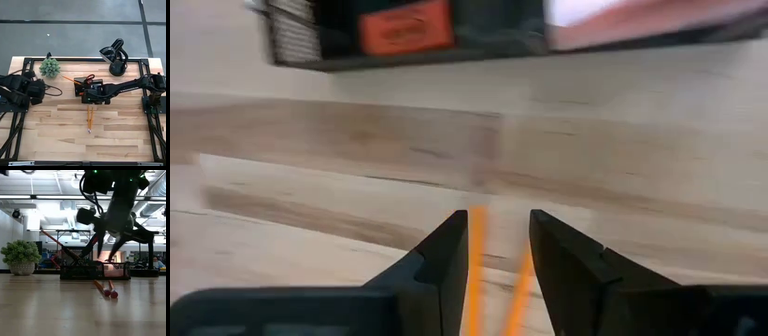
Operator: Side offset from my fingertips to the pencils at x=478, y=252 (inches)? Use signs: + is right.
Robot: -0.4
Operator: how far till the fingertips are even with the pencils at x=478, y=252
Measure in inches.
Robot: 1.9
